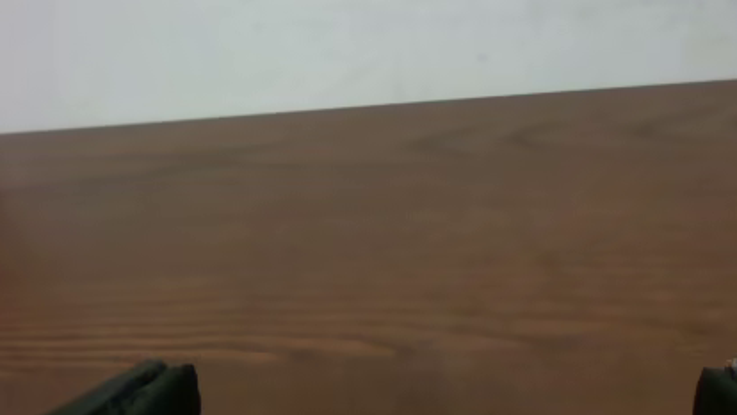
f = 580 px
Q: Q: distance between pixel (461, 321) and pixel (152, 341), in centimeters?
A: 19 centimeters
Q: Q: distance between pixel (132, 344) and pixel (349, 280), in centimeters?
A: 13 centimeters
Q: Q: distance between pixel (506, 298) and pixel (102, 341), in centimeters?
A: 25 centimeters
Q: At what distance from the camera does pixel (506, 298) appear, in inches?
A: 13 inches
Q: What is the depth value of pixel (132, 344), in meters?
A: 0.37 meters
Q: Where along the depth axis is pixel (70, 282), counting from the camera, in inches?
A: 17 inches
